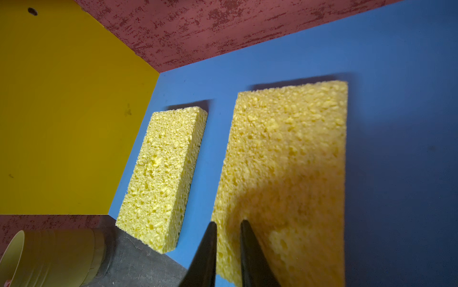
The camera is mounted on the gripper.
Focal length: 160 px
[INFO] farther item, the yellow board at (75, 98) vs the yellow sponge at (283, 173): the yellow board
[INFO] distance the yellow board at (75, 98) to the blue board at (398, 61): 28.0cm
